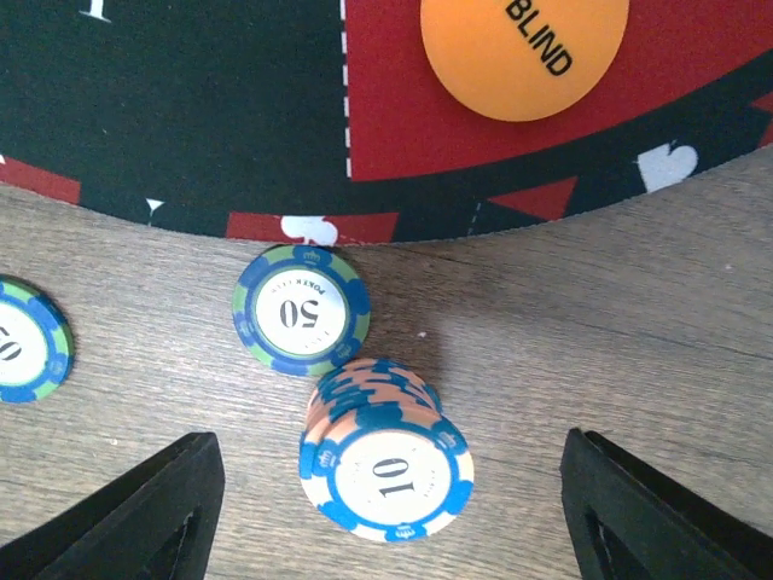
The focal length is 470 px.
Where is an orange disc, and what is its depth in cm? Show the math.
Position in the image: (522, 59)
Edge pixels: (429, 60), (611, 60)
Apparent span = 611 - 429 = 182 px
Physical span ≈ 4.4 cm
Depth = focal length * physical span / apparent span = 470 * 4.4 / 182 = 11.4 cm
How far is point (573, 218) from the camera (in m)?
0.130
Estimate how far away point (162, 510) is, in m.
0.071
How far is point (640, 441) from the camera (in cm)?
14.9
